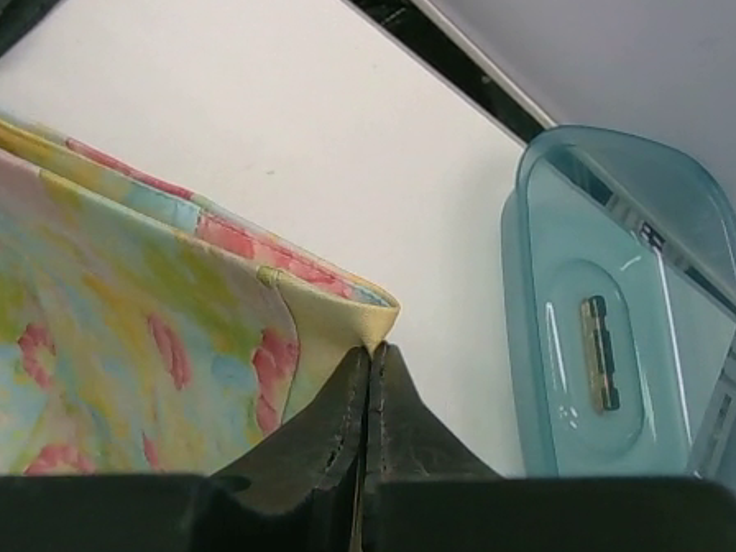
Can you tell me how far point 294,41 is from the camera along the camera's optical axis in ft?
1.918

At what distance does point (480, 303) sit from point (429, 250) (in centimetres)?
6.3

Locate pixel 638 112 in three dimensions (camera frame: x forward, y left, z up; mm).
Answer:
(581, -247, 150)

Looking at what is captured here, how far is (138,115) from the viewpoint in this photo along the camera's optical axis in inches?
20.30

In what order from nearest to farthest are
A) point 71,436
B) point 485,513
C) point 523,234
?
point 485,513 < point 71,436 < point 523,234

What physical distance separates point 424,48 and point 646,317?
33.4 centimetres

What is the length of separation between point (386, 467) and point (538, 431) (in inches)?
15.58

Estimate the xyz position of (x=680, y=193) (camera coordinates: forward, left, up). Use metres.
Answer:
(0.584, -0.288, 0.076)

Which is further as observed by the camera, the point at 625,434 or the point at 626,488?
the point at 625,434

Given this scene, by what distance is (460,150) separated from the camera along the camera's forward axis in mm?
603

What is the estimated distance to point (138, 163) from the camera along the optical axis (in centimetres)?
50.3

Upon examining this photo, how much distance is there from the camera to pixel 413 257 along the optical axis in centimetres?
55.1

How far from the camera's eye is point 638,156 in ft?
1.891

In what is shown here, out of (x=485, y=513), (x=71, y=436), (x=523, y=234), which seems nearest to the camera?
(x=485, y=513)

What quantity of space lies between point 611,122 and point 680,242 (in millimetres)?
132

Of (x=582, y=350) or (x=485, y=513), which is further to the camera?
(x=582, y=350)

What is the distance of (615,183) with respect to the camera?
59.1 centimetres

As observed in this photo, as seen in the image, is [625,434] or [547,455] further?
[625,434]

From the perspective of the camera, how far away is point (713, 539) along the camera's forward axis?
0.031 meters

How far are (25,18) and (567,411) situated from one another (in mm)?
521

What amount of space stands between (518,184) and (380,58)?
18.7 cm

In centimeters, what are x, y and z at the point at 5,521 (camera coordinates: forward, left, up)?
(3.3, 1.8, -1.2)

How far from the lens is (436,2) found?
2.057 feet
